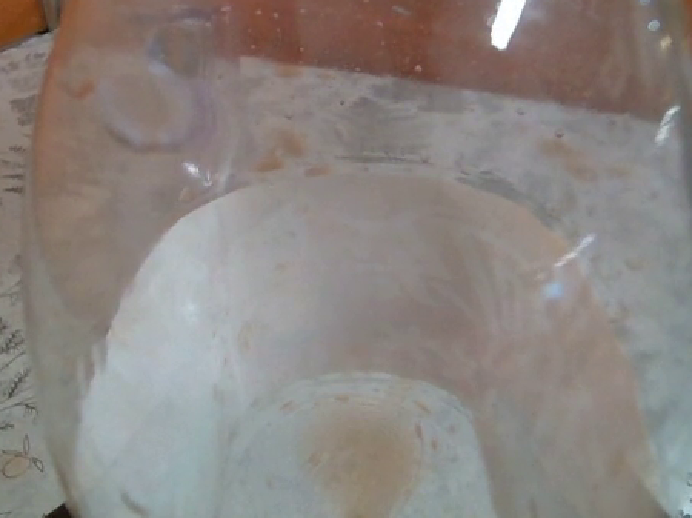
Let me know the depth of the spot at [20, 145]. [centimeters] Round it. 43 centimeters
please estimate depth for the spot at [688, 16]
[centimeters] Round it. 58 centimeters
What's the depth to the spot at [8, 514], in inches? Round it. 8 inches
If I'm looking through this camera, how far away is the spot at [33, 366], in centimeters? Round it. 26 centimeters
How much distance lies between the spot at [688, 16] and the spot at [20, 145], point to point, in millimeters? 620 millimeters
